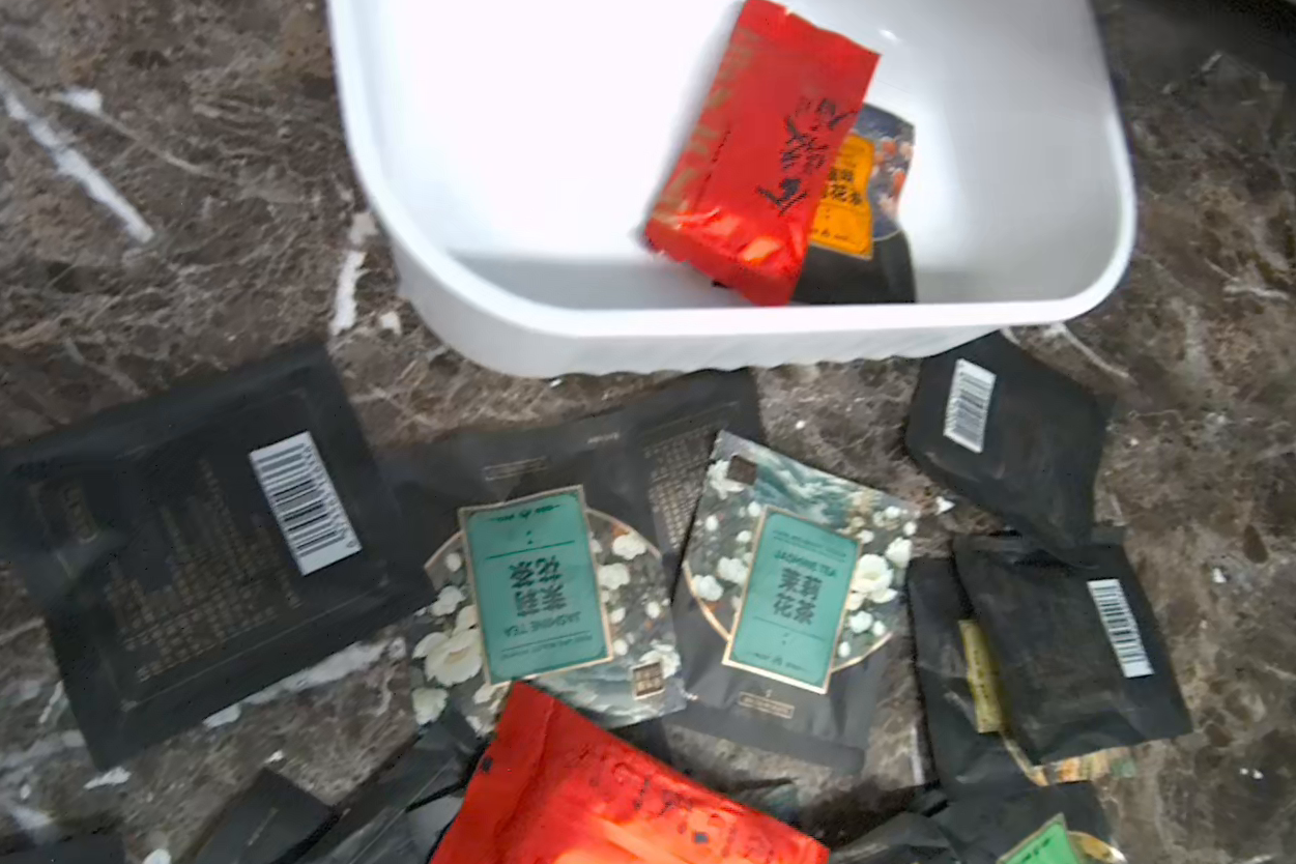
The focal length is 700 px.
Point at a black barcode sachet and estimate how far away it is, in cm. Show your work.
Location: (295, 481)
Opposite edges: (277, 442), (332, 563)
Size in the image = sqrt((332 - 277)**2 + (563 - 442)**2) = 133 px
True size ~ 3.5 cm
Distance from the camera = focal length * true size / size in the image = 700 * 3.5 / 133 = 18.4 cm
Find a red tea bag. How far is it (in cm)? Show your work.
Location: (744, 192)
Opposite edges: (697, 123), (827, 180)
Size in the image = sqrt((827 - 697)**2 + (180 - 123)**2) = 142 px
True size ~ 4.8 cm
Distance from the camera = focal length * true size / size in the image = 700 * 4.8 / 142 = 23.7 cm
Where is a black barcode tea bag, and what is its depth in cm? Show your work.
Location: (199, 533)
Opposite edges: (141, 401), (267, 684)
Size in the image = sqrt((267 - 141)**2 + (684 - 401)**2) = 310 px
True size ~ 7.8 cm
Distance from the camera = focal length * true size / size in the image = 700 * 7.8 / 310 = 17.6 cm
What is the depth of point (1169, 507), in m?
0.305
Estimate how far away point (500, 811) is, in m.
0.187
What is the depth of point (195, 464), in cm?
18.6
